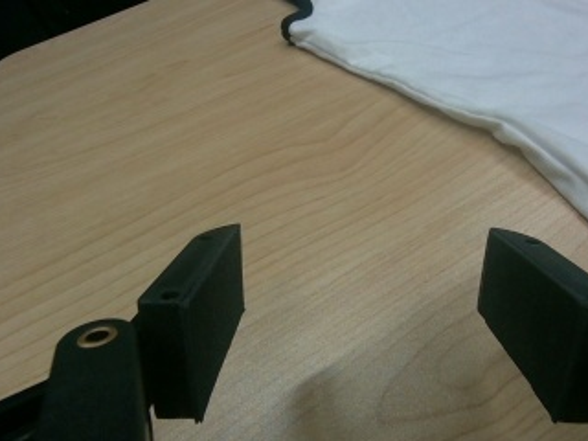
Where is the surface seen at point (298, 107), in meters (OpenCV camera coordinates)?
(0.003, -0.062, 0.220)

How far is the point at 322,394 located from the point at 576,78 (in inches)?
7.04

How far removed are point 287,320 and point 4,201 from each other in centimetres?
19.4

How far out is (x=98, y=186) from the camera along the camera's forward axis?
0.219 m

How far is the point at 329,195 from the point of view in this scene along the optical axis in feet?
0.550

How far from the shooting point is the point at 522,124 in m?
0.156

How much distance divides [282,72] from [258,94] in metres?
0.025

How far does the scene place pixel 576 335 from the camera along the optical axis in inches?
2.45

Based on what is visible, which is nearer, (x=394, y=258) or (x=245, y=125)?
(x=394, y=258)

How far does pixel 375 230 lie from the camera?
0.149 metres

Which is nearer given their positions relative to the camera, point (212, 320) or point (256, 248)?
point (212, 320)

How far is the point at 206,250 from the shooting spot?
88mm

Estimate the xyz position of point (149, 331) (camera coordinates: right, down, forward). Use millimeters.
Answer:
(-24, 19, 69)

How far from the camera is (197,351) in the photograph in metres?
0.072

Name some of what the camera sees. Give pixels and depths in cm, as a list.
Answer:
- shirt (577,83): 17.1 cm

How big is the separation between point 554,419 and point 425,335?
2.00 inches

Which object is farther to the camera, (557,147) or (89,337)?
(557,147)

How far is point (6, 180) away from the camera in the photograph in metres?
0.249
